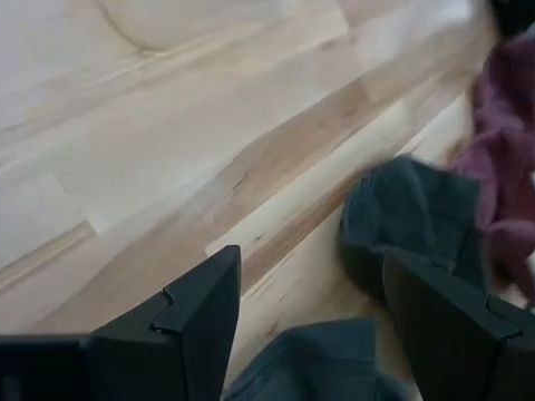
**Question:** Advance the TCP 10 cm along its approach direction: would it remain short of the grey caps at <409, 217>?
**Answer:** Yes.

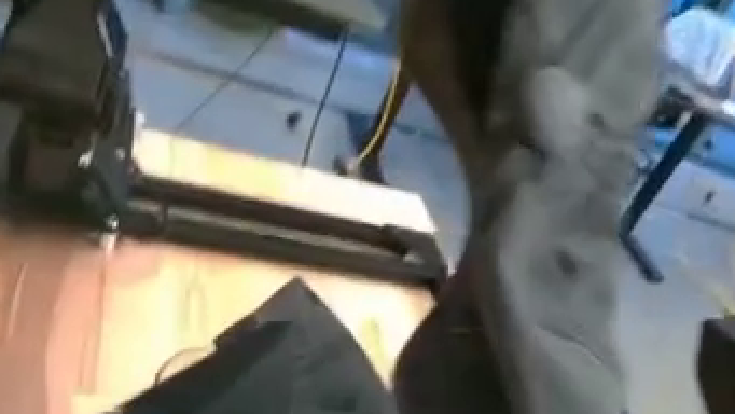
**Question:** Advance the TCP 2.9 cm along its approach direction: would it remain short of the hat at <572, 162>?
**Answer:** Yes.

